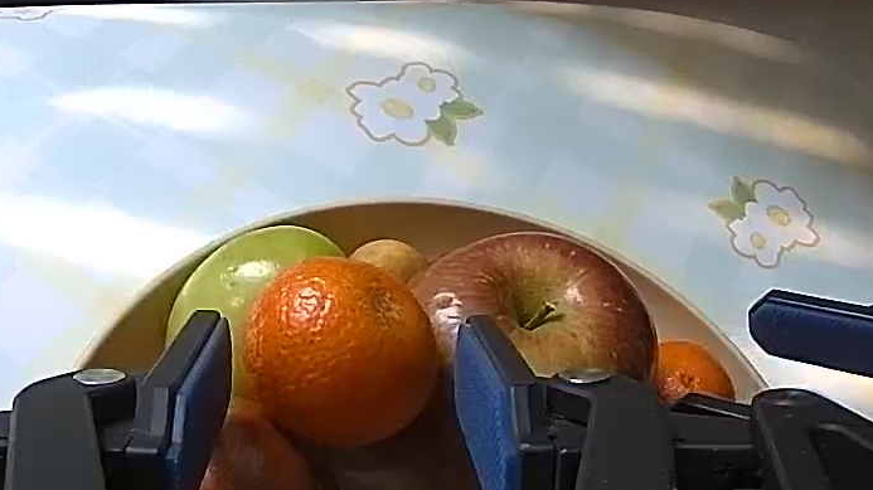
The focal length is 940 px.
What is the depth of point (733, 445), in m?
0.092
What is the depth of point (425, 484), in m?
0.218
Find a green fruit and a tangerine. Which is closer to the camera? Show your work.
Green fruit: pixel (226, 285), depth ≈ 20.2 cm
Tangerine: pixel (338, 341), depth ≈ 16.6 cm
Depths: 16.6 < 20.2
Answer: tangerine
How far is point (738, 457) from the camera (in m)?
0.091
